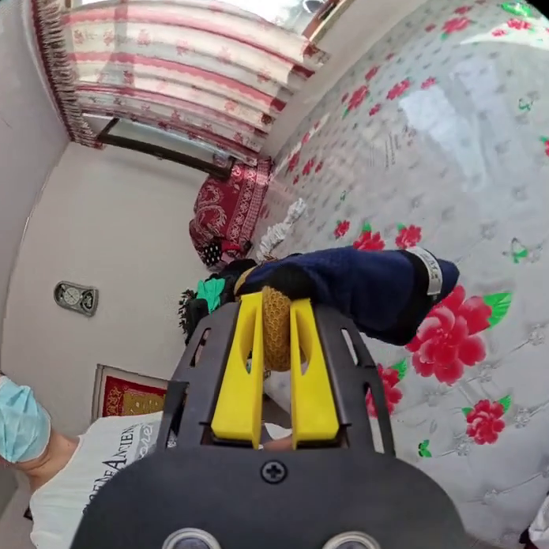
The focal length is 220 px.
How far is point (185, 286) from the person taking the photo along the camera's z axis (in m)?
2.225

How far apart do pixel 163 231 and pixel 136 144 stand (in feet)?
3.039

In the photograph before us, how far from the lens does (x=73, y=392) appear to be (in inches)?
63.01

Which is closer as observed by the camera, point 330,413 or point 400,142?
point 330,413

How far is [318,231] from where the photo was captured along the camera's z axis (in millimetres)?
932

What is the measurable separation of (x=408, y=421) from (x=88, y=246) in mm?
2717

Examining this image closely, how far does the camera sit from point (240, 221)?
1946 mm

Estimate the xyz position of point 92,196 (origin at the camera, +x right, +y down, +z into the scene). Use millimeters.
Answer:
(-1942, -916, 1872)

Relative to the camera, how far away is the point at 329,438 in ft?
0.175

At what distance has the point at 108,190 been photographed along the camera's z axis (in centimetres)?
193.9

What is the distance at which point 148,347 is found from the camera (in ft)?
6.597

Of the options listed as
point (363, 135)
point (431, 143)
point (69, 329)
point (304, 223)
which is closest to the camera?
point (431, 143)

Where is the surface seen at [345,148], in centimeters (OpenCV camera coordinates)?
(33.3, -59.9, 94.2)

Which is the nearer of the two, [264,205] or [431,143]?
[431,143]

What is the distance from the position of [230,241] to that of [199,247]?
1.607 feet

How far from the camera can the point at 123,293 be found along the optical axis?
1948 mm

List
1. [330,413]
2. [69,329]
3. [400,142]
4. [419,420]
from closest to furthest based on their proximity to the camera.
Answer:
1. [330,413]
2. [419,420]
3. [400,142]
4. [69,329]

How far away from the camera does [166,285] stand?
2.140 metres

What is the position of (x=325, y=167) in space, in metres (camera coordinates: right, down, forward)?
(0.259, -0.551, 1.074)

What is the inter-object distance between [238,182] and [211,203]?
0.326m

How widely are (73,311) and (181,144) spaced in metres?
2.034

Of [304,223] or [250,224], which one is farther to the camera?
[250,224]

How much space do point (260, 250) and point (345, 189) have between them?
76.3cm
